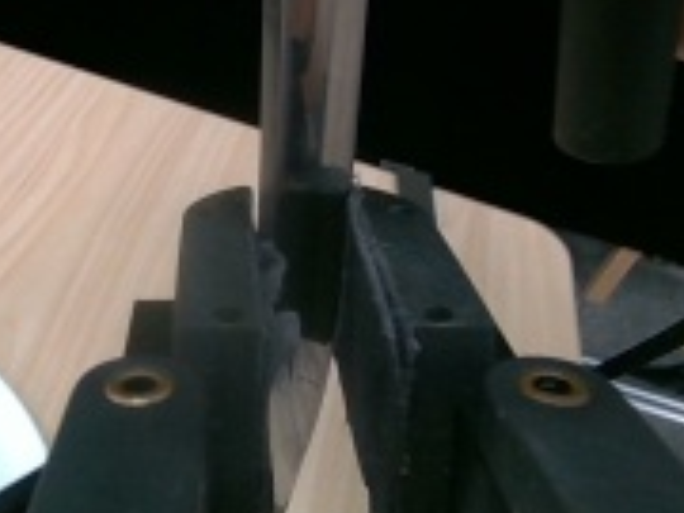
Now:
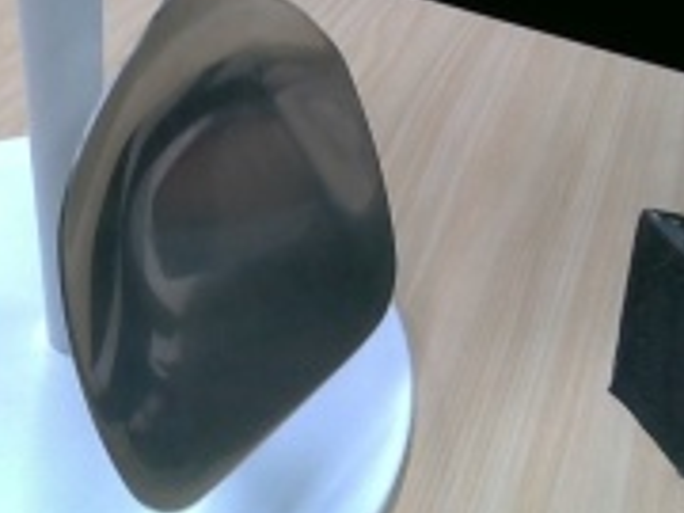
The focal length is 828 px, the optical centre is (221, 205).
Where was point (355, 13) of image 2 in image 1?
[56, 110]
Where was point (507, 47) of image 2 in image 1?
[209, 144]
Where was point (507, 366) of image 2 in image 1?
out of view
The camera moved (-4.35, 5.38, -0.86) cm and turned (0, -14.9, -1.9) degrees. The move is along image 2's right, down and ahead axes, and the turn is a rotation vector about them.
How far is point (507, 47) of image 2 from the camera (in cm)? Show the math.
Same point in image 1: (209, 144)
Lens distortion: small
Corrected for the turn = (209, 144) rotated by (0, 14.9, 1.9) degrees = (431, 145)
Disparity in y = 145 - 47 = 98 px
Pixels from centre = 145 - 205 = -60 px
Depth = (focal length · move down - pixels from centre · move ahead) / disparity = (828 · 5.38 - (-60) · (-0.86)) / 98 = (4454.64 - 51.6) / 98 = 4403.04 / 98 = 44.9 cm
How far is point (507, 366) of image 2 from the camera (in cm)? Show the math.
Same point in image 1: out of view, so can't triangulate
Depth ≈ 27.7 cm
